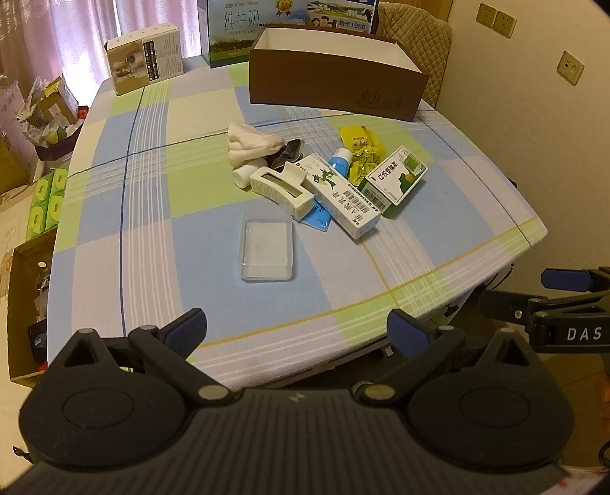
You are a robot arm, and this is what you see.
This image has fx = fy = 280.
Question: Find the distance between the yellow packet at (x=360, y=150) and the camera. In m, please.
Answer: 0.416 m.

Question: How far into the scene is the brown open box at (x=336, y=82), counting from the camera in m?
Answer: 0.468 m.

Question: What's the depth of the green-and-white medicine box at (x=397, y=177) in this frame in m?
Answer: 0.366 m.

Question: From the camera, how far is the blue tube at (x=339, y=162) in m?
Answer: 0.389 m.

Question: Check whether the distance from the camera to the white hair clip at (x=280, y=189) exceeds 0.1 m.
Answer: Yes.

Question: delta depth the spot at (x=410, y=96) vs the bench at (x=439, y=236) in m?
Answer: 0.117 m.

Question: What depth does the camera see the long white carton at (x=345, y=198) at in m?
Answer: 0.334 m.

